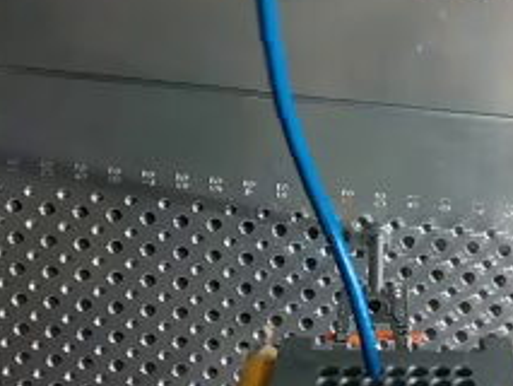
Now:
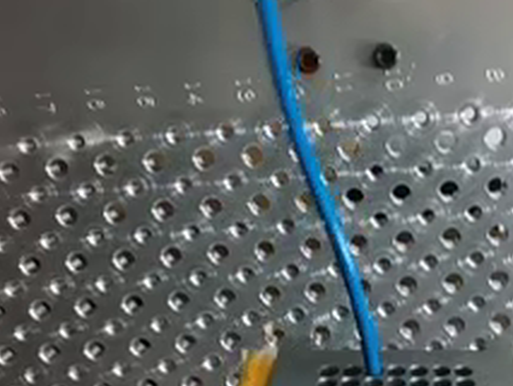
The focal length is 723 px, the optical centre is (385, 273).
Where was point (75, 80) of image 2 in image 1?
[502, 196]
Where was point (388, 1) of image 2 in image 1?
out of view
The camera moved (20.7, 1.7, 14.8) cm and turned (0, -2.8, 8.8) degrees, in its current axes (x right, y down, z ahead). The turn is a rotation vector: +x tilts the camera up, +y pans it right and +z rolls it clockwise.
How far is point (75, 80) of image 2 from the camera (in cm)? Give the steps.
In image 1: (502, 196)
Lens distortion: small
Corrected for the turn = (502, 196) rotated by (0, 2.8, -8.8) degrees = (525, 175)
Disparity in x = 525 - 75 = 450 px
Pixels from centre = 525 - 385 = 140 px
Depth = (focal length * move right - pixels from centre * move ahead) / disparity = (723 * 20.7 - 140 * 14.8) / 450 = (14966.1 - 2072) / 450 = 12894.1 / 450 = 28.7 cm
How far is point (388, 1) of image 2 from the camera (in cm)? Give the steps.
In image 1: out of view, so can't triangulate
Depth ~ 28.0 cm
